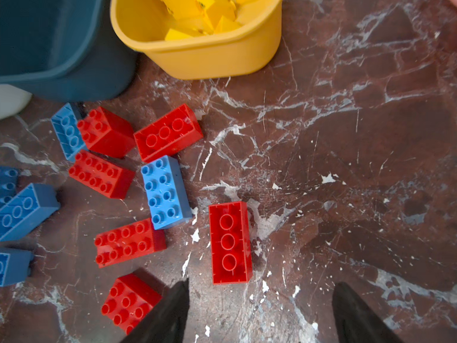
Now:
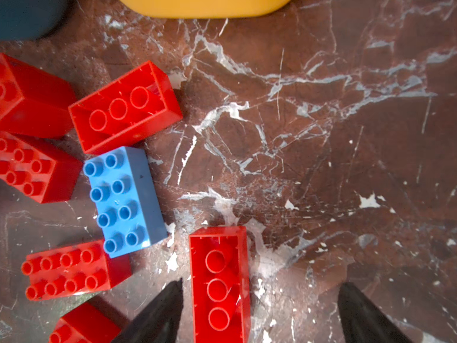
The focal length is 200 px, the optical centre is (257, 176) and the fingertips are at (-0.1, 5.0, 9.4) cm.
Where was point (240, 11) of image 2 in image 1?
[237, 72]
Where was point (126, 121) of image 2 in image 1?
[168, 139]
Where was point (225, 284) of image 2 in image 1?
[233, 237]
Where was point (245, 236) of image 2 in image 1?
[246, 208]
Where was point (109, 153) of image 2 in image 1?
[157, 159]
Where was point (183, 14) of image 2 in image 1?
[203, 76]
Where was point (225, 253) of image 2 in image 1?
[232, 216]
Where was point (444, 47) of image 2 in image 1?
[362, 81]
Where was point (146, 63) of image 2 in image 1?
[182, 104]
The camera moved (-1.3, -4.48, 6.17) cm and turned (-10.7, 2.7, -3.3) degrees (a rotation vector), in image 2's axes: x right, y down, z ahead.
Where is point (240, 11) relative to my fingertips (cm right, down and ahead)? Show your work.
Match in image 1: (237, 72)
Lens distortion: small
With the camera's turn undone = (237, 72) rotated by (10.7, -2.7, 3.3) degrees = (232, 17)
Shift in x = 232 - 240 = -8 px, too small to triangulate
Estimated depth ~ 12.3 cm
Right of the camera ~ -1.1 cm
Down from the camera ~ -9.5 cm
Offset = (right, down, depth) - fingertips = (-1.1, -9.5, 12.3) - (-0.1, 5.0, 9.4) = (-1.0, -14.5, 2.9) cm
If I closed now, would that point be between the fingertips? no
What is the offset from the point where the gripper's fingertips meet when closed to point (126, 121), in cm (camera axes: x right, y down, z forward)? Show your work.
Match in image 1: (168, 139)
Lens distortion: small
With the camera's turn undone = (168, 139) rotated by (10.7, -2.7, 3.3) degrees = (154, 91)
Shift in y = 91 - 121 = -30 px
Pixels from centre = 91 - 176 = -85 px
Depth = (focal length * move down - pixels from centre * move ahead) / shift = (200 * (-4.48) - (-85) * 6.17) / (-30) = (-896 - (-524.45)) / (-30) = -371.55 / (-30) = 12.4 cm
Right of the camera ~ -8.2 cm
Down from the camera ~ -3.2 cm
Offset = (right, down, depth) - fingertips = (-8.2, -3.2, 12.4) - (-0.1, 5.0, 9.4) = (-8.1, -8.2, 3.0) cm
If I closed now, would that point be between the fingertips? no
